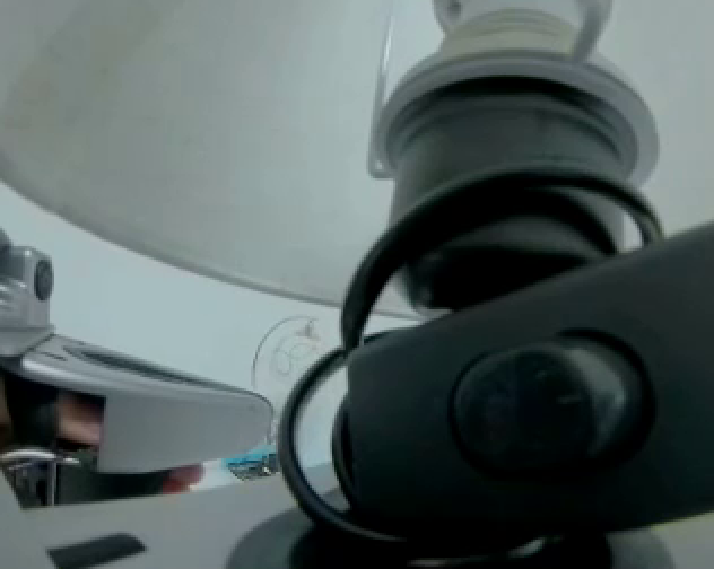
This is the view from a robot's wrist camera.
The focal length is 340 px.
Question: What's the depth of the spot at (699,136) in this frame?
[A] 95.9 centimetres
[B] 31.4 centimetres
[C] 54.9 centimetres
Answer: [C]

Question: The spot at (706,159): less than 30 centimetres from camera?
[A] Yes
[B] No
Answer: [B]

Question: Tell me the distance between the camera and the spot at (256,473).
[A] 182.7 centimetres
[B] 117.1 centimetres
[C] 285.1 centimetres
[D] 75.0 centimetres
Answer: [D]

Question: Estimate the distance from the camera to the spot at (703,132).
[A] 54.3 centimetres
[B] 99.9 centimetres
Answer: [A]

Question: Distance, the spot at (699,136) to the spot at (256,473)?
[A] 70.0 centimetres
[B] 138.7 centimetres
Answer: [B]

